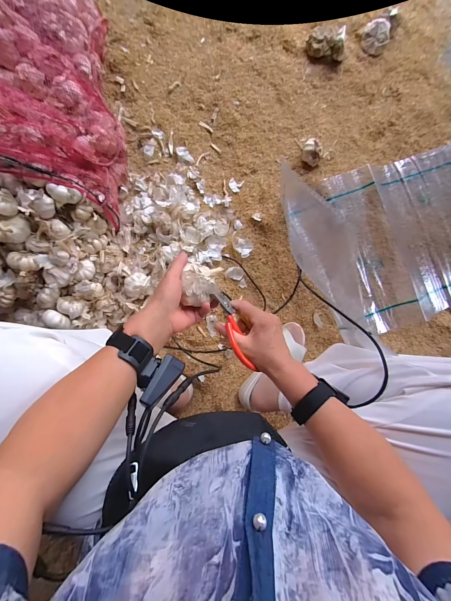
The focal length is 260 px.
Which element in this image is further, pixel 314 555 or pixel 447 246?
pixel 447 246

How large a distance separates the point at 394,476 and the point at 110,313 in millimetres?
603

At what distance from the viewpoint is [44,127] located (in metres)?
0.546

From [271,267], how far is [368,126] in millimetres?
497

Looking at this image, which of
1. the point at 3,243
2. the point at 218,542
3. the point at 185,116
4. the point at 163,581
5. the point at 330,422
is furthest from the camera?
the point at 185,116

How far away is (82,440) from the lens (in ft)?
0.884

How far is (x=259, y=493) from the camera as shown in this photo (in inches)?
8.41

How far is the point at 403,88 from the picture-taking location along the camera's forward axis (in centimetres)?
77.6

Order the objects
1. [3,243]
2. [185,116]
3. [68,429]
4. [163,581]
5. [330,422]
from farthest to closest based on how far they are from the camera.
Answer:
[185,116]
[3,243]
[330,422]
[68,429]
[163,581]

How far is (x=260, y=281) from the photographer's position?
727 millimetres

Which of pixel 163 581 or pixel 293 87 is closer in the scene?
pixel 163 581

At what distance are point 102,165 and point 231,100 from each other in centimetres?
40.2

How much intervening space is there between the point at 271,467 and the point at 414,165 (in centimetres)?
90.9

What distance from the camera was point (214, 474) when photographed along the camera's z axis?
0.762 feet

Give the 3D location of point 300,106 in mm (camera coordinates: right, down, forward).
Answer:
(214, -557, 757)

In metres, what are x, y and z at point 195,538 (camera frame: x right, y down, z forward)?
(-0.020, 0.159, 0.176)

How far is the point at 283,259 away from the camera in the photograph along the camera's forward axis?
72.4 cm

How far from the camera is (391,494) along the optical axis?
291 millimetres

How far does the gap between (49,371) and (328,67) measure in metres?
1.010

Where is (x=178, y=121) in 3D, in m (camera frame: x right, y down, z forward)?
(-0.128, -0.489, 0.722)

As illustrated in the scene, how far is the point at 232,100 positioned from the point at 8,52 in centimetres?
49.8

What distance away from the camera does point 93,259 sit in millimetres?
629
